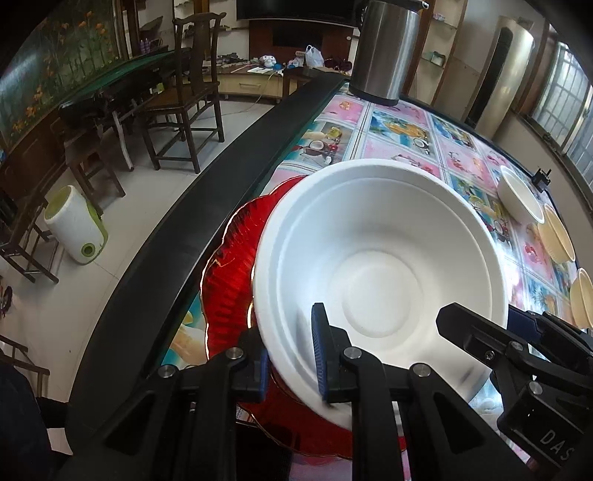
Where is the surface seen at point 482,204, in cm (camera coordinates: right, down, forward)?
(29.1, -7.2, 25.9)

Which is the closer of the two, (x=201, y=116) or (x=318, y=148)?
(x=318, y=148)

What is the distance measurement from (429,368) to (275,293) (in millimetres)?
68

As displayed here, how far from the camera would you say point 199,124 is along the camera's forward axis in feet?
5.070

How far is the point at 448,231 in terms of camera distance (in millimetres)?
130

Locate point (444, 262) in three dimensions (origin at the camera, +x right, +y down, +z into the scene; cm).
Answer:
(10.5, 0.8, 13.5)

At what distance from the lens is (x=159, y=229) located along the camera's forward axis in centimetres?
18.9

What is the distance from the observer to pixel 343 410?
0.069 m

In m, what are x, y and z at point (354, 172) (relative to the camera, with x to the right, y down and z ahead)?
(0.035, -0.046, 0.125)

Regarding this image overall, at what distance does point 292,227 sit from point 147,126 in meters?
1.535

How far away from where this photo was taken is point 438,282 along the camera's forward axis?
0.138 meters

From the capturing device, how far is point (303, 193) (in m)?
0.112

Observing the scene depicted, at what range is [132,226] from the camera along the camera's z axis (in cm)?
105.4

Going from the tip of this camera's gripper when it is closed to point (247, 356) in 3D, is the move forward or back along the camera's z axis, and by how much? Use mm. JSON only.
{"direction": "back", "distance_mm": 53}

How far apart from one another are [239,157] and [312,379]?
0.797 ft

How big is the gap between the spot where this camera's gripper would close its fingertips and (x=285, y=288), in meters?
0.029

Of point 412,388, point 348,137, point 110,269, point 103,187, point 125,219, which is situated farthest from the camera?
point 103,187

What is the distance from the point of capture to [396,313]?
0.456ft

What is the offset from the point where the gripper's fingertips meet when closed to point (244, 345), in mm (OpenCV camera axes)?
(-20, 4, -45)

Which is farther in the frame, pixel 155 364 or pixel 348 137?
pixel 348 137

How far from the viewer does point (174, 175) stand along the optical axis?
1273mm

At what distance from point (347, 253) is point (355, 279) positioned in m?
0.019

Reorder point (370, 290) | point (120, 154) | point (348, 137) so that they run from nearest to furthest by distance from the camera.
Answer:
point (370, 290) → point (348, 137) → point (120, 154)

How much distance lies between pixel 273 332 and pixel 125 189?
1.650m

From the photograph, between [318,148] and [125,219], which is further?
[125,219]

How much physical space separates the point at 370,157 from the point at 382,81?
10.69 inches

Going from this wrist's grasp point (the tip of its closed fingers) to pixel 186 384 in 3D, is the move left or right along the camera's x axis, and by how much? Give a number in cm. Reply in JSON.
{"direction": "left", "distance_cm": 3.7}
